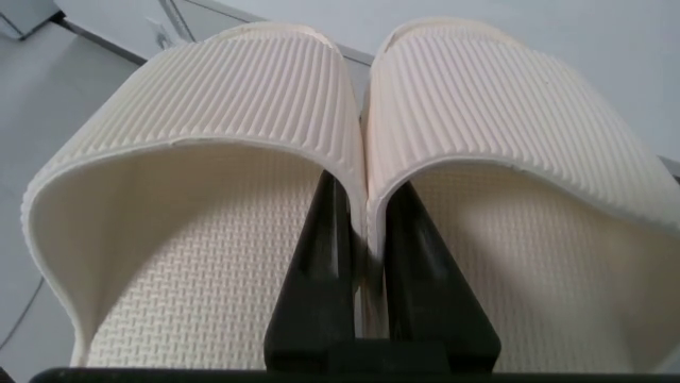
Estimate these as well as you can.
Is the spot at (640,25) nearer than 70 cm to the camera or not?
Yep.
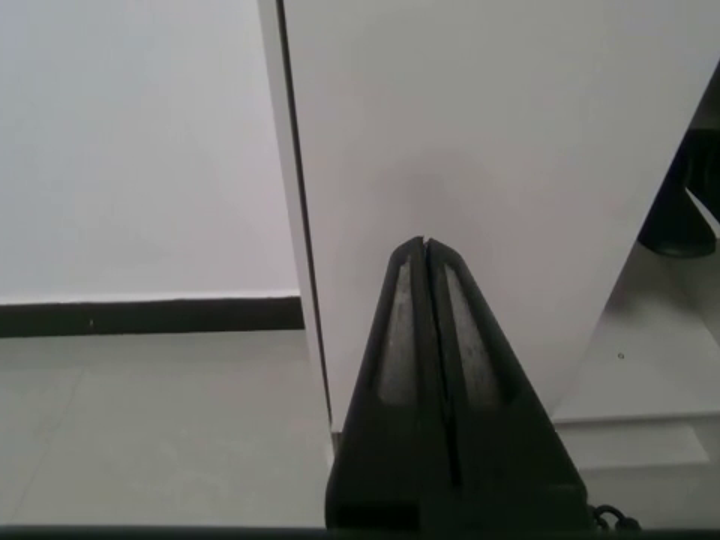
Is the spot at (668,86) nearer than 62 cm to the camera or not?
Yep.
